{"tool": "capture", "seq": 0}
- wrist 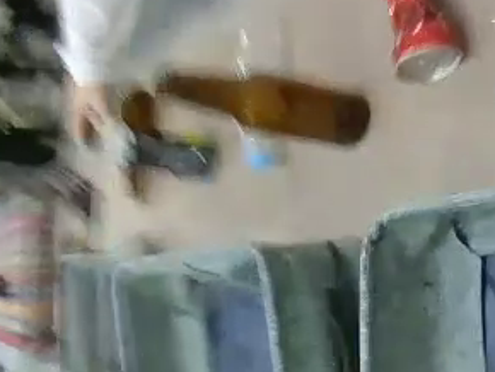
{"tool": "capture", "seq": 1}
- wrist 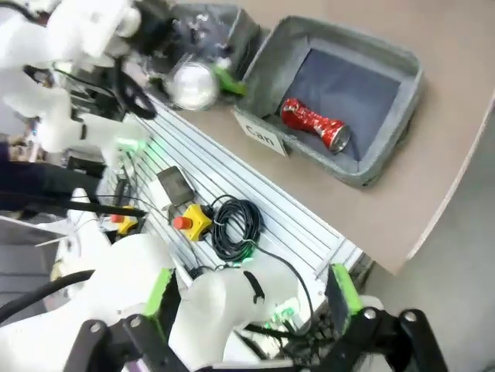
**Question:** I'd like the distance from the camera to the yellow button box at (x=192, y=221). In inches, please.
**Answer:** approximately 29.5 inches

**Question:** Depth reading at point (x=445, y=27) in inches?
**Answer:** approximately 14.2 inches

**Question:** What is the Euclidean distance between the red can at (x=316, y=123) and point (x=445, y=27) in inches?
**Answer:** approximately 12.8 inches

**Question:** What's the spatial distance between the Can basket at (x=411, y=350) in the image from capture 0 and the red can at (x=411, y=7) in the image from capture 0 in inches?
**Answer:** approximately 10.3 inches

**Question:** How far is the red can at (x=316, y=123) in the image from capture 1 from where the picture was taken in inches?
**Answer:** approximately 17.5 inches

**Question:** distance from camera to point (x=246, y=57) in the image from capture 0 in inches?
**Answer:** approximately 29.0 inches

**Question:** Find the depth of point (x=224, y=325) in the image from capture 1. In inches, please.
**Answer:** approximately 15.1 inches

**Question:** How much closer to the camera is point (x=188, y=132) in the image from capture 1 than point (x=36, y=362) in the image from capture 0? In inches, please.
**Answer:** 46.9 inches

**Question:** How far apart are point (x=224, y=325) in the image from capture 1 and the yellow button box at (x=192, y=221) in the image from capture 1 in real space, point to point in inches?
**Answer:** approximately 15.8 inches

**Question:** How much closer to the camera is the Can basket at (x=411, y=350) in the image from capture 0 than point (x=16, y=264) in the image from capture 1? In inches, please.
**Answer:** 89.1 inches

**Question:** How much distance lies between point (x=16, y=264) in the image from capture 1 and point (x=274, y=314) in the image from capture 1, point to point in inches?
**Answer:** approximately 149.7 inches

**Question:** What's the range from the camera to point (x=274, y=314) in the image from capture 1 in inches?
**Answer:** approximately 21.8 inches

